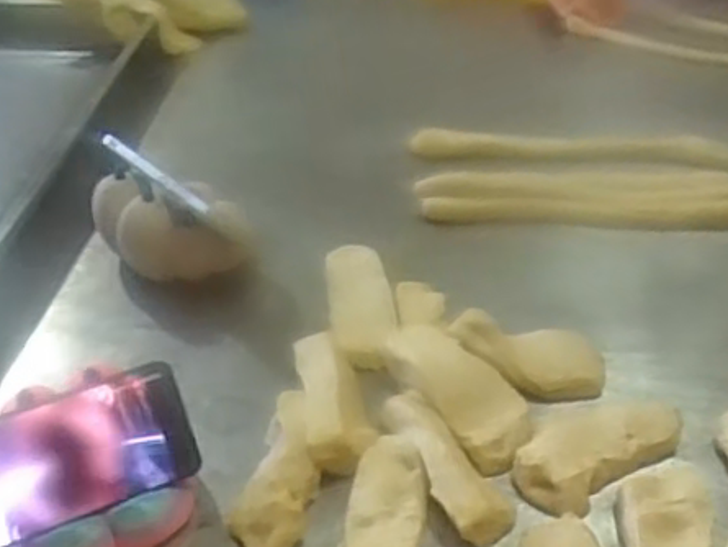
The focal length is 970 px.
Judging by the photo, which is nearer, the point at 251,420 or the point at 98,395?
the point at 98,395

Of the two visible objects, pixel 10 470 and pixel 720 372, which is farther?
pixel 720 372

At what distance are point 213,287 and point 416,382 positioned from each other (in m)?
0.227

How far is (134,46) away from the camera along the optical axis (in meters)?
1.062

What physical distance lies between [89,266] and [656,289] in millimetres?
475

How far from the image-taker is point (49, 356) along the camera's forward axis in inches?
29.91

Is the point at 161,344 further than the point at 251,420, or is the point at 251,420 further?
the point at 161,344

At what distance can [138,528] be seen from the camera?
593 millimetres

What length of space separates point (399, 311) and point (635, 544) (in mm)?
251

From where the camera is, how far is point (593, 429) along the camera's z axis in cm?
64.1

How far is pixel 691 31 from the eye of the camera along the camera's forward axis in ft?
3.605

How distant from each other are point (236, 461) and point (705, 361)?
0.351 metres

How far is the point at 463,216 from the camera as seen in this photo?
0.863m

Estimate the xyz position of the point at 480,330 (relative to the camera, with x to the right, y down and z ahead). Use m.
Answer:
(0.084, 0.041, 0.701)

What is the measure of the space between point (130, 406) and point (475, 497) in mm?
221

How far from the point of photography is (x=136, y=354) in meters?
0.763

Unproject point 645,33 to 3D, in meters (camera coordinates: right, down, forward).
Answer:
(0.320, -0.272, 1.108)

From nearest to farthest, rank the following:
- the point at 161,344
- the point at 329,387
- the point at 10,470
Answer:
the point at 10,470 → the point at 329,387 → the point at 161,344

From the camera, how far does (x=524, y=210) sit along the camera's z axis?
0.866 m

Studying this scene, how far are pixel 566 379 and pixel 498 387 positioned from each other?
58 mm

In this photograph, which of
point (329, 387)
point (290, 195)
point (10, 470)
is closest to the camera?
point (10, 470)

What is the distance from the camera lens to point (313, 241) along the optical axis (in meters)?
0.839

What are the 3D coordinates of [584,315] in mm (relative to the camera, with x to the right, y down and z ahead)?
(177, 34, 775)
